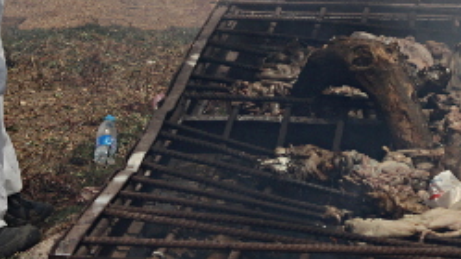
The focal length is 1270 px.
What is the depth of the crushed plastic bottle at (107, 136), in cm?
497.9
